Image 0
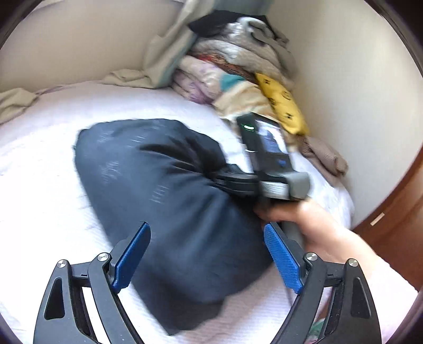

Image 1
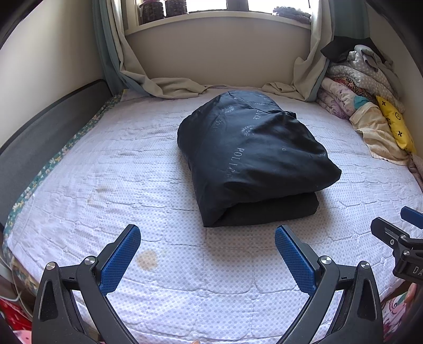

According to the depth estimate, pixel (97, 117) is 794 mm from the camera.
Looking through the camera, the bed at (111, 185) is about 366 mm away.
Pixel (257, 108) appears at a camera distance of 334 mm.
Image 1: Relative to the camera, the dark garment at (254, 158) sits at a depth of 250 mm.
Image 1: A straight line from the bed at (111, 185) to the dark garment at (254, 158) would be 345 mm long.
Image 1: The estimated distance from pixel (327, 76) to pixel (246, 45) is 535 mm.
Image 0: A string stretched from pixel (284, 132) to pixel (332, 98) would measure 431 mm.
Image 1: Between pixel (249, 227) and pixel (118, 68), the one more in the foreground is pixel (249, 227).
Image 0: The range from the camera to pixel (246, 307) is 181 mm.
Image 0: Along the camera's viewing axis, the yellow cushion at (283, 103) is 575 mm out.
